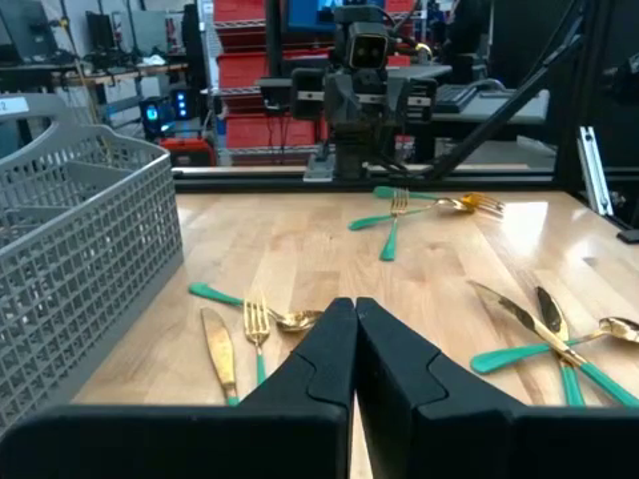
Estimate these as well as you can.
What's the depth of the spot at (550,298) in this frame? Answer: 0.417 metres
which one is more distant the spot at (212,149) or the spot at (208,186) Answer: the spot at (212,149)
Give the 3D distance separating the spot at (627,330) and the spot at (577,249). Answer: 0.202 metres
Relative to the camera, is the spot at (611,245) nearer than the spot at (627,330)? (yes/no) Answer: no
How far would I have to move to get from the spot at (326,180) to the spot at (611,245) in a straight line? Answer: 0.443 metres
